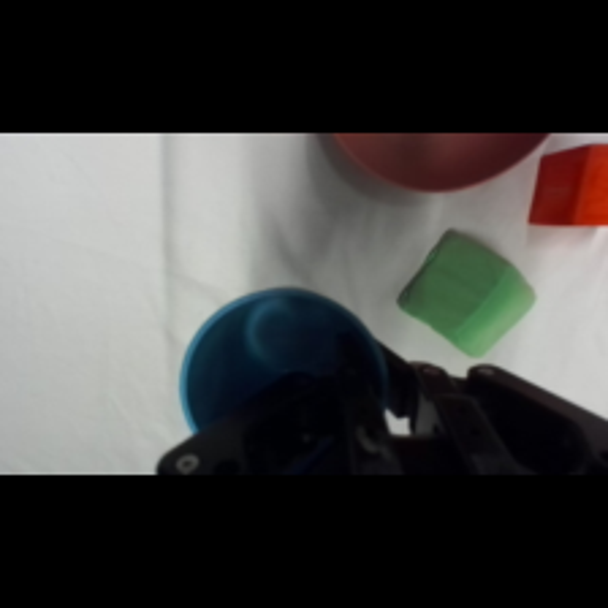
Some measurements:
Not the length, the width: how wide is the green square, in cm? Return JSON.
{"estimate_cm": 9.5}
For this image, determine the depth of the pink bowl. Measure in cm. Return JSON.
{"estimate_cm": 27.4}
Estimate depth: the green square. Measure in cm. Return JSON.
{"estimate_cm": 27.6}
